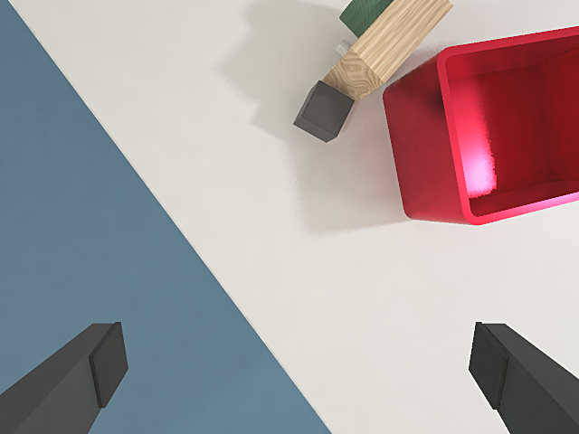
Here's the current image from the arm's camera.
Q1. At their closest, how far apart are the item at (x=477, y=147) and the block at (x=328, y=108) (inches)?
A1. roughly 1.6 inches

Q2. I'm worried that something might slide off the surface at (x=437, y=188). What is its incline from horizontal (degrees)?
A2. roughly 90°

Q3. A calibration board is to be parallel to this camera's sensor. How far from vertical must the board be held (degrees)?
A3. roughly 79°

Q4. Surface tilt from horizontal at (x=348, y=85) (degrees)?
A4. roughly 90°

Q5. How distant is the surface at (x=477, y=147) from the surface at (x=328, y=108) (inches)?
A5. roughly 6.3 inches

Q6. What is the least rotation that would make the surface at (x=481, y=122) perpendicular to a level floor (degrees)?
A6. roughly 90°

